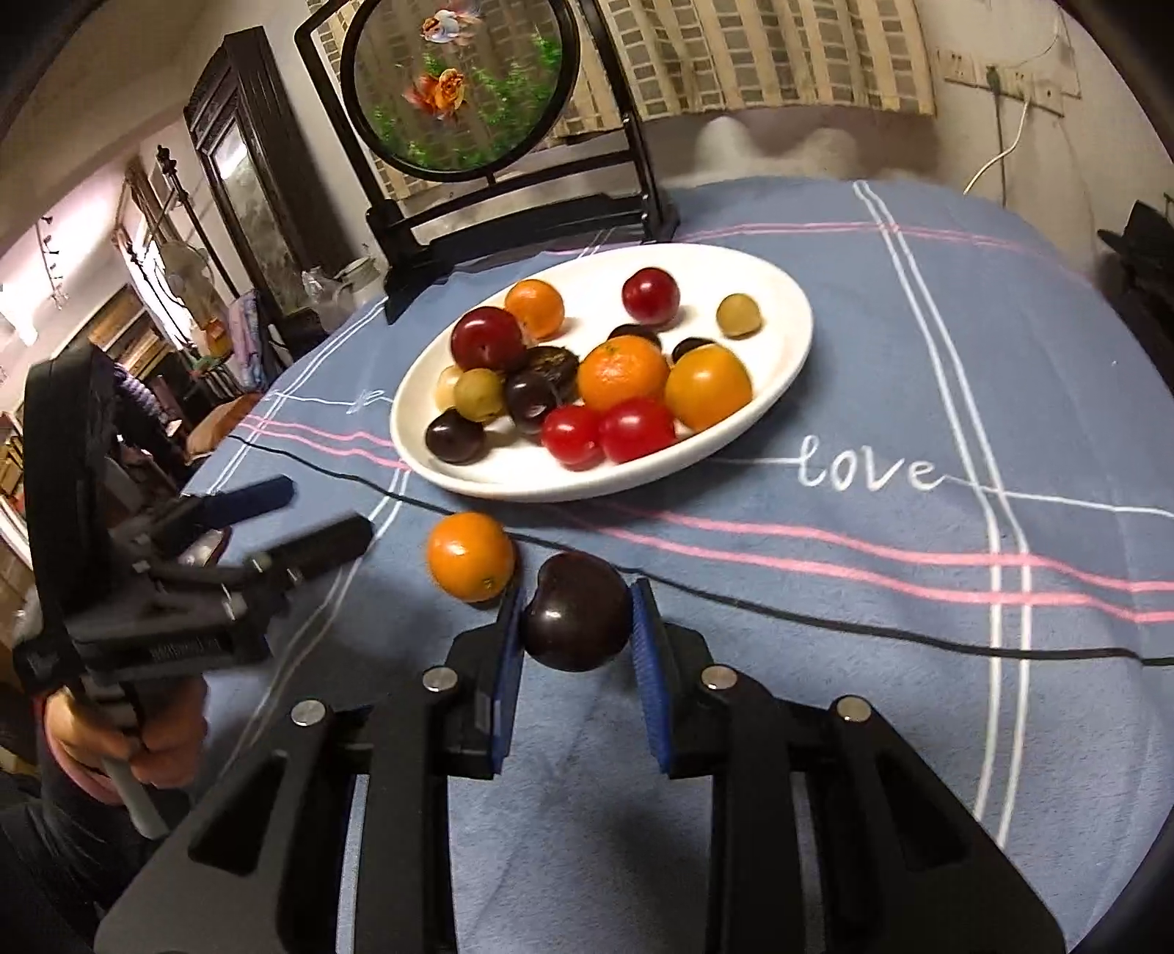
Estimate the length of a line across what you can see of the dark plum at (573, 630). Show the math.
Real size: about 3.0 cm
Edges: (558, 670), (601, 559)
Size in the image = sqrt((601 - 558)^2 + (670 - 559)^2) = 119 px
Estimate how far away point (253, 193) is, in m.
1.059
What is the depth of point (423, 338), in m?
0.409
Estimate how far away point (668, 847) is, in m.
0.100
